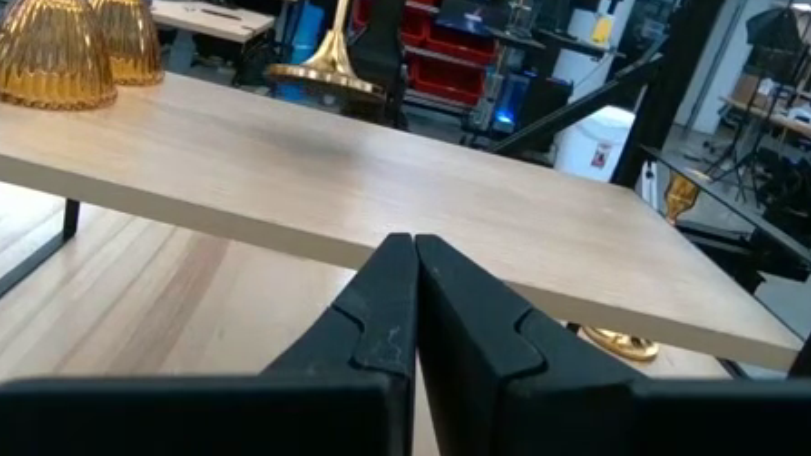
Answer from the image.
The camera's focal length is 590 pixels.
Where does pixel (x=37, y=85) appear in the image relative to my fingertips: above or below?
Pixel (x=37, y=85) appears above the fingertips in the image.
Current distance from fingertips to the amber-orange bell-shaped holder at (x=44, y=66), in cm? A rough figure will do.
Close to 25 centimetres.
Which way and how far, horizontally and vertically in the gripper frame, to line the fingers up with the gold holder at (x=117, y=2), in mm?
Shift 160 millimetres left and 26 millimetres up.
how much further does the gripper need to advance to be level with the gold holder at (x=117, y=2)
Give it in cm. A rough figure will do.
It's 27 centimetres.
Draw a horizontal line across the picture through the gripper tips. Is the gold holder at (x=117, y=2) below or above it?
The gold holder at (x=117, y=2) appears above the gripper tips in the picture.
